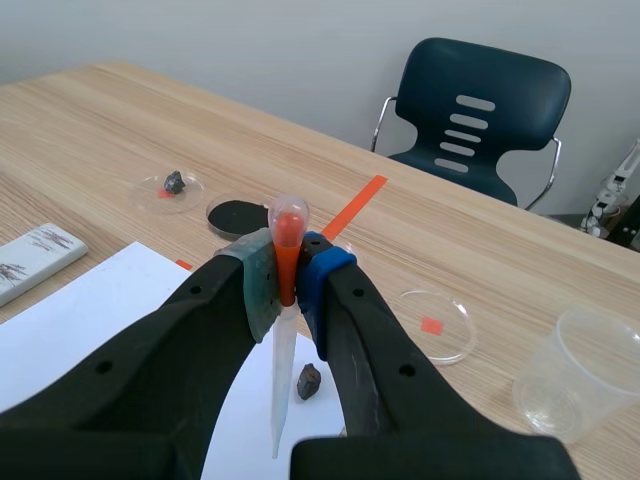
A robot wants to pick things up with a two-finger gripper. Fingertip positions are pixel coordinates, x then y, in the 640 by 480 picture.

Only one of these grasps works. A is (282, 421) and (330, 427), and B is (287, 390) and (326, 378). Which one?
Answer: B

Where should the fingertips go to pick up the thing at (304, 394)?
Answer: [[285, 383], [330, 386]]

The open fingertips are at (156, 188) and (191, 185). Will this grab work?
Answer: Yes

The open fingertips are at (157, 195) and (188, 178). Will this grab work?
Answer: Yes

